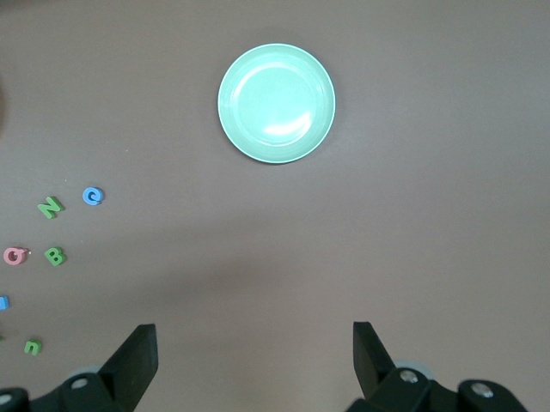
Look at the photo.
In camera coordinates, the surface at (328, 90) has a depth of 56.0 centimetres.
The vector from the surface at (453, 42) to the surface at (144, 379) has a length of 67.0 centimetres.
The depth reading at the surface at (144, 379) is 13.3 centimetres.
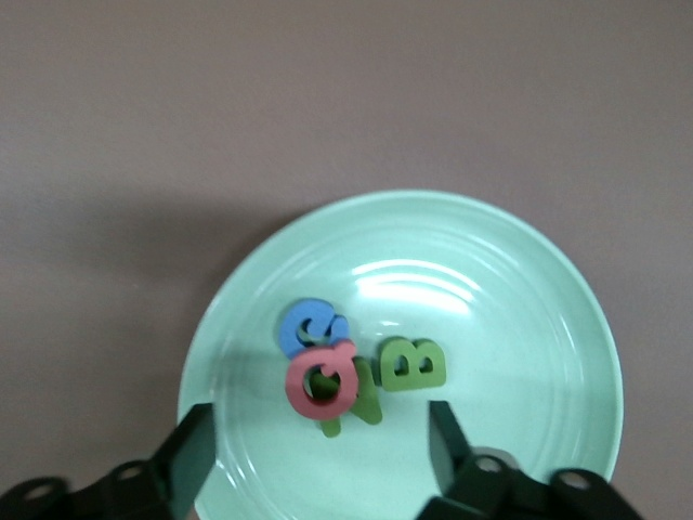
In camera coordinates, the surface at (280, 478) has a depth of 19.2 centimetres.
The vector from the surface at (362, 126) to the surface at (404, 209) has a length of 4.8 centimetres.
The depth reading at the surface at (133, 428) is 19.3 centimetres.
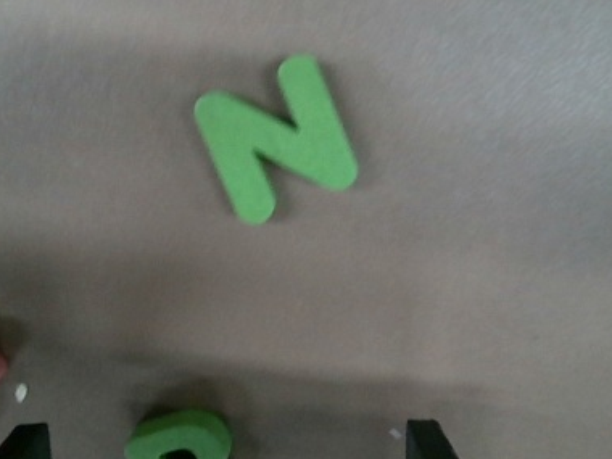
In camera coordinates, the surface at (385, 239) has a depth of 15.1 centimetres.
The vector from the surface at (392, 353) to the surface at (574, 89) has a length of 7.5 centimetres.
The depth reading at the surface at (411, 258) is 15.2 centimetres.
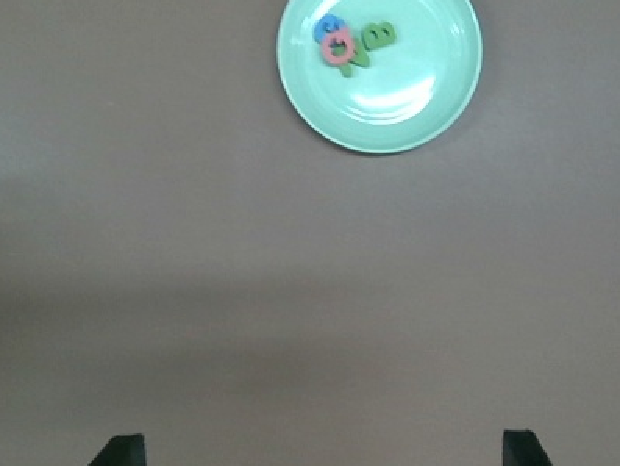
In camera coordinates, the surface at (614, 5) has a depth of 57.6 centimetres.
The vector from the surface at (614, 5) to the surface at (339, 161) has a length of 31.9 centimetres.
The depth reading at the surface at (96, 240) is 64.3 centimetres.
